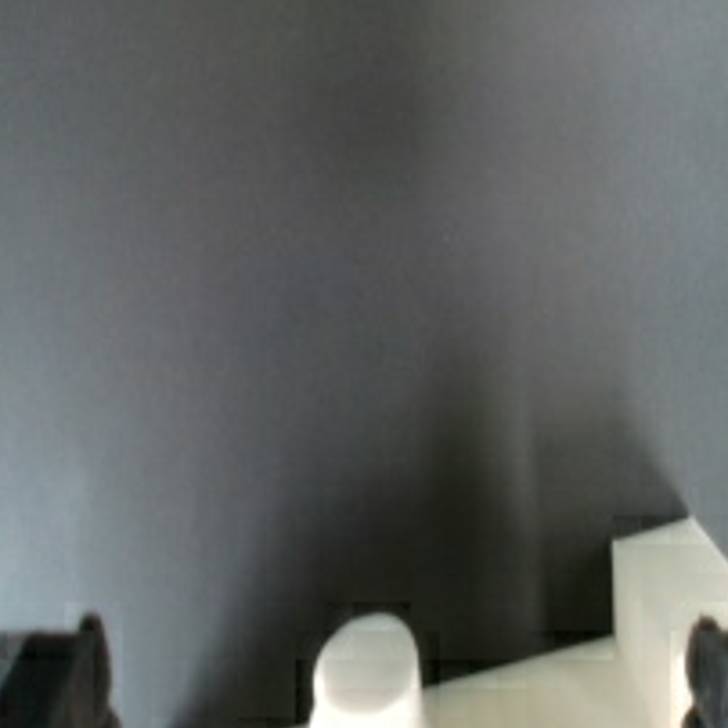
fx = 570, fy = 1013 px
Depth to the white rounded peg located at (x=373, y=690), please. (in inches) About 4.2 inches.
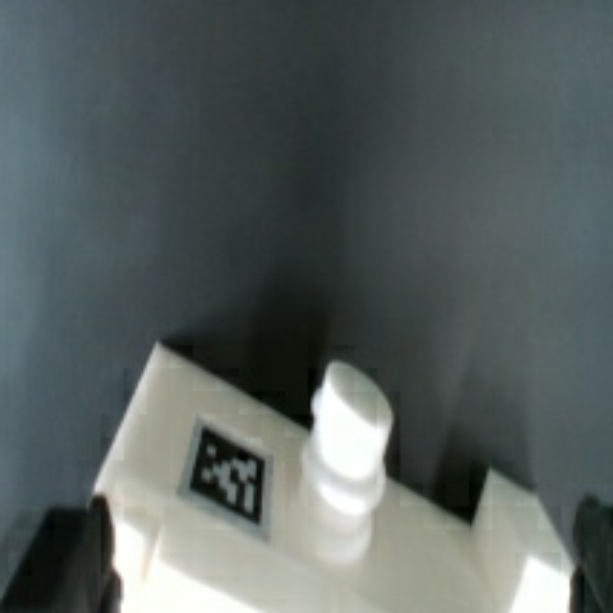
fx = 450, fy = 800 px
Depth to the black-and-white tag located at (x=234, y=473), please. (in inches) About 5.2 inches.
